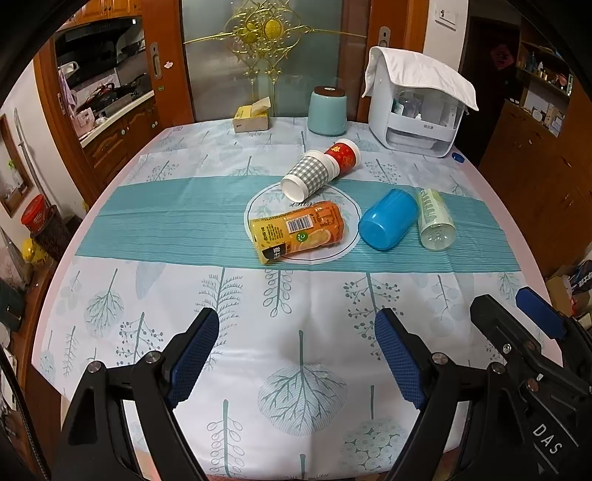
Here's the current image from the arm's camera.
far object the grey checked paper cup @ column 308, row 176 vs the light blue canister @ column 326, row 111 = The light blue canister.
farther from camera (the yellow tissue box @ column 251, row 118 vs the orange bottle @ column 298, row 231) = The yellow tissue box.
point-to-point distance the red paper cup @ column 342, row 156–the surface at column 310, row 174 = 4 in.
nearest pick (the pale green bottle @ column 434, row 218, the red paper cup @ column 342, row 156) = The pale green bottle.
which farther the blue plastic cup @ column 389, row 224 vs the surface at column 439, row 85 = The surface at column 439, row 85.
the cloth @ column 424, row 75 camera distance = 14 in.
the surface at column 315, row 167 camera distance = 15 in.
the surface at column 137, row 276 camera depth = 12 in.
